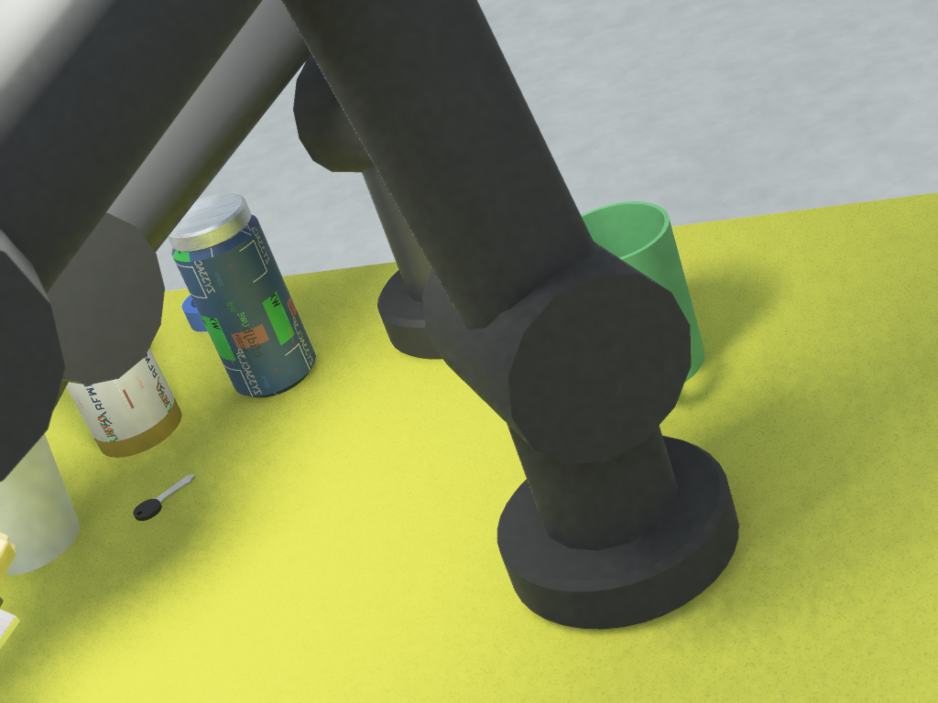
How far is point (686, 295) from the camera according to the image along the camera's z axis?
95.3 cm

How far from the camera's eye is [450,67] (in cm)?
64.8

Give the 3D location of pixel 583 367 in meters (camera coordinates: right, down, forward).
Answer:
(0.055, 0.008, 0.716)

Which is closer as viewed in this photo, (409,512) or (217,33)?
(217,33)

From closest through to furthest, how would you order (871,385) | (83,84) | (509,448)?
(83,84) → (871,385) → (509,448)

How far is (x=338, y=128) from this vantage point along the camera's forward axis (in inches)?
39.87

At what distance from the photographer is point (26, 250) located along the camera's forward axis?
1.660ft

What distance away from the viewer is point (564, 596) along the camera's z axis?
0.784m

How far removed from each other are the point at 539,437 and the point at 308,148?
0.400 m

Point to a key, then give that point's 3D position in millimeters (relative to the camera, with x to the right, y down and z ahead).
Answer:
(156,504), at (-217, 106, 1029)

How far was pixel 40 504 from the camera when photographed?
996 mm

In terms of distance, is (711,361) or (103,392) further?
(103,392)

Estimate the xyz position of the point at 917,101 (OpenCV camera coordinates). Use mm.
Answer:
(780, -436, 2579)

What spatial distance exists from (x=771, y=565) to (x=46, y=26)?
1.559ft

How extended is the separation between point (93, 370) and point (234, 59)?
0.690 ft

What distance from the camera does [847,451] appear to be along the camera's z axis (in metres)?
0.856

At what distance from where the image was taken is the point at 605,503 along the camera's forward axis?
2.552 ft

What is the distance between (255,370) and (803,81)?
76.38 inches
